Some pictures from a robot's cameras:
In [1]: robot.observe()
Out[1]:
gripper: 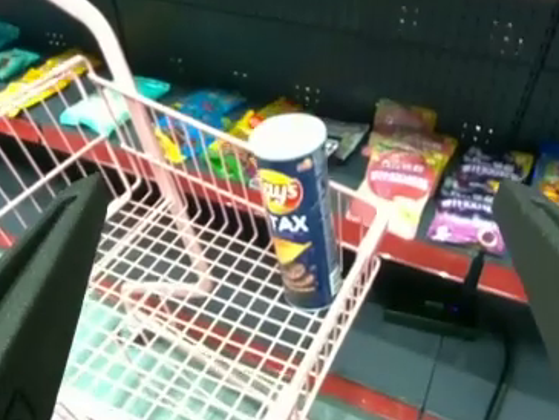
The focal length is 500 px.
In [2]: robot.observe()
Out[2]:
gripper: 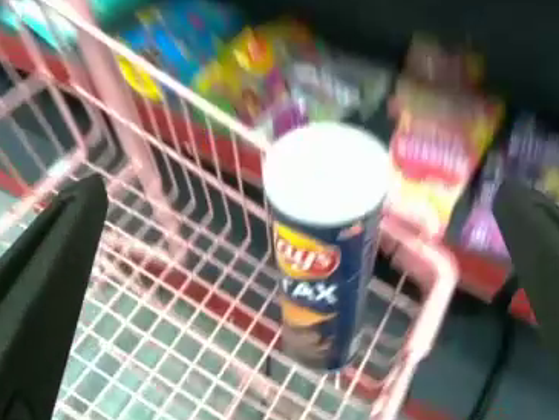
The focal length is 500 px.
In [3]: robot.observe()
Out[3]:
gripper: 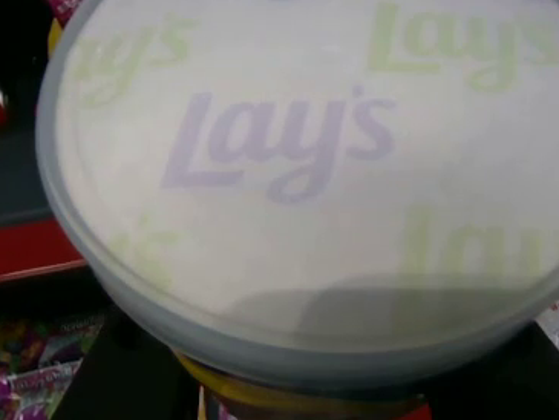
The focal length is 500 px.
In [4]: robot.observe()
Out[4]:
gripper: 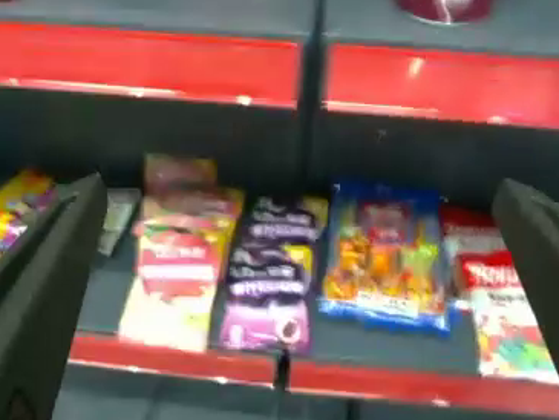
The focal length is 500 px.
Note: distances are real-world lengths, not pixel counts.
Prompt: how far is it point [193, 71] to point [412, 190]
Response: around 503 mm

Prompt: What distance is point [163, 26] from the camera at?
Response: around 306 mm

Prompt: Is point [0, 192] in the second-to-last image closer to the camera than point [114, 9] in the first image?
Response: yes

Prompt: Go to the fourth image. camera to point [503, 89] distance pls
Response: around 304 mm

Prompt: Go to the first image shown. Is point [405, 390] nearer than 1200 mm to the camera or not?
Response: yes

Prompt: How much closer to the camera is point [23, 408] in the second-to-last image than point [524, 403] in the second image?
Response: 242 mm

